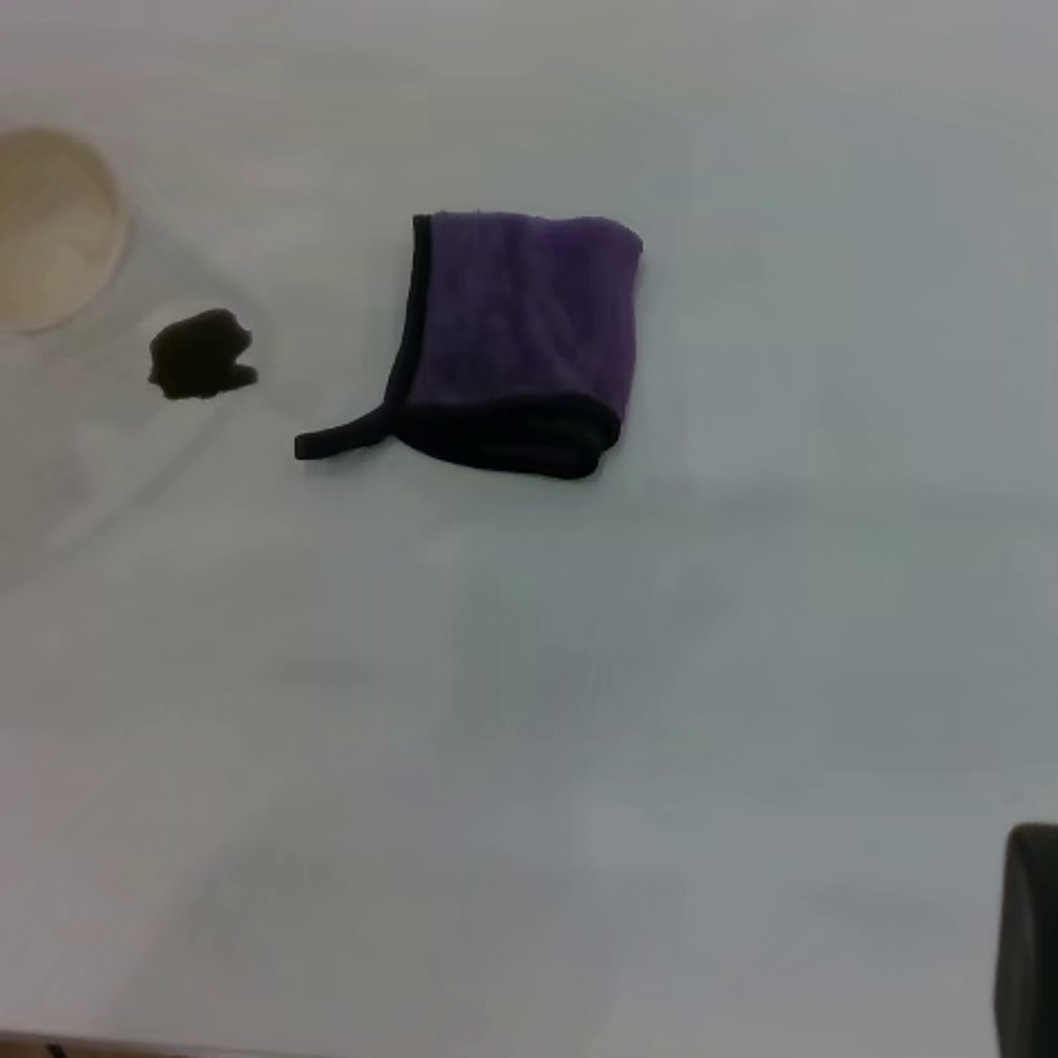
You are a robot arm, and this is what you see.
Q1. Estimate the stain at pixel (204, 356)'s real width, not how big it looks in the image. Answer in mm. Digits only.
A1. 43

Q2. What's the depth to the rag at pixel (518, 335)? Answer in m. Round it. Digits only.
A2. 0.56

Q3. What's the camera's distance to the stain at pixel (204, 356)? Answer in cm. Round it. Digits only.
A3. 59

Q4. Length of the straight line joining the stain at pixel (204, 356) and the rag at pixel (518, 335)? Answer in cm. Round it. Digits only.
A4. 14

